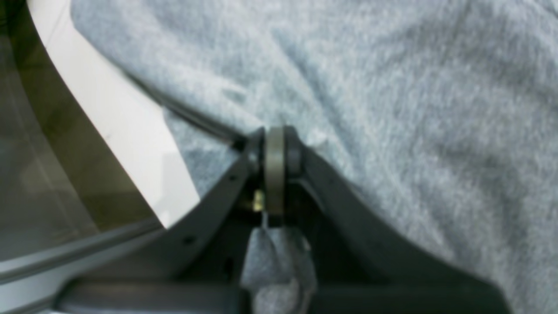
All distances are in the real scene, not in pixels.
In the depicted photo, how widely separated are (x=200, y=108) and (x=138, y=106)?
92mm

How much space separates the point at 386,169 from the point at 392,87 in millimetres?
46

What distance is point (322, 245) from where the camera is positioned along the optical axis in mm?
74

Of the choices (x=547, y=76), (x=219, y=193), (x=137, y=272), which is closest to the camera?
(x=137, y=272)

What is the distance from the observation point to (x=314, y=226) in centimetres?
7.8

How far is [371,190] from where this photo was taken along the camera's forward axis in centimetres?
12.7

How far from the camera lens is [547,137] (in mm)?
109

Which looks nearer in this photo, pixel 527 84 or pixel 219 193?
pixel 219 193

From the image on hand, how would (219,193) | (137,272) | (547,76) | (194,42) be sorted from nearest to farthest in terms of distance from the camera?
(137,272) → (219,193) → (547,76) → (194,42)

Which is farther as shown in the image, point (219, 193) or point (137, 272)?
point (219, 193)

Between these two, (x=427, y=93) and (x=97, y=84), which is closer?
(x=427, y=93)

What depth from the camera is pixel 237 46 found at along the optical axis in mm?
161

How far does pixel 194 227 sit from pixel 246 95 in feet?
0.334

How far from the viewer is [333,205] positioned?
68 mm

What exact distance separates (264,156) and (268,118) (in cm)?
5.1

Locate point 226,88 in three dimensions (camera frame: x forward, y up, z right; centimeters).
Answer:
(14.9, 4.3, -3.3)

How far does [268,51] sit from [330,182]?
110mm

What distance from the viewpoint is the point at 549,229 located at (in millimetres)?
108

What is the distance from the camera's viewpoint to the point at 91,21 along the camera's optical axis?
201 mm

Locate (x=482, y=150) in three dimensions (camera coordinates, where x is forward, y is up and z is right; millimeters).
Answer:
(117, 4, 101)

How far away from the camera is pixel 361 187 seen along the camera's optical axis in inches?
4.98

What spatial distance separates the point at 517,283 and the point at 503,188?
47 mm

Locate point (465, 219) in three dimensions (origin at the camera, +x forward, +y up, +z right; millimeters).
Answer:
(120, -31, 94)
